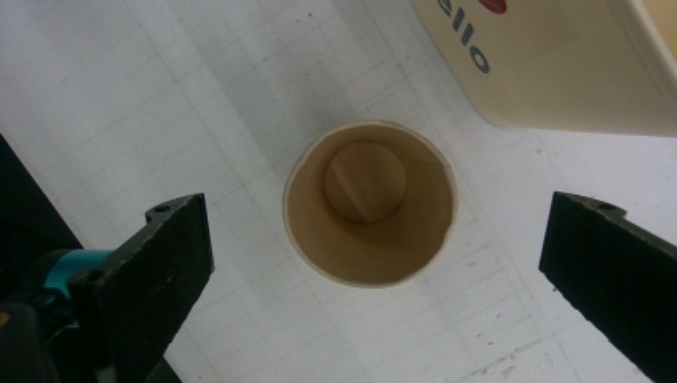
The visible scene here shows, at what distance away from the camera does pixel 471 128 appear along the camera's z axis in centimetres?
21.4

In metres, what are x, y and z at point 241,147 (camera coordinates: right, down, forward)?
(-0.061, -0.028, 0.221)

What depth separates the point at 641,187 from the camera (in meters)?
0.216

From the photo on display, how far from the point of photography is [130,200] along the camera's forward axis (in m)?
0.229

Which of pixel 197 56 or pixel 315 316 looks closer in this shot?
pixel 197 56

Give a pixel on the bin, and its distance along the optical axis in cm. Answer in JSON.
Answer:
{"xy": [559, 64], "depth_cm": 11.2}

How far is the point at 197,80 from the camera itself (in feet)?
0.708

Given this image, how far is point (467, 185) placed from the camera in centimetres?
21.9

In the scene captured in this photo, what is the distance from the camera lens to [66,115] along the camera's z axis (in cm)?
22.3

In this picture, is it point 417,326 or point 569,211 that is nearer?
point 569,211

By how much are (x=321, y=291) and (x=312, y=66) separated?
14.5 cm

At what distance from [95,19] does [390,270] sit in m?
0.232

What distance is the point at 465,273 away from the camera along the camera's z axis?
22.8cm

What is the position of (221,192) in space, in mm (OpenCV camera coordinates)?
(-76, 1, 225)

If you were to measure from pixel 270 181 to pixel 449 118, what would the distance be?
11.8 cm

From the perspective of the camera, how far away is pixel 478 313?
232mm

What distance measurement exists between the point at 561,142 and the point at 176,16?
9.81 inches

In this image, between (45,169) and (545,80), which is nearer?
(545,80)
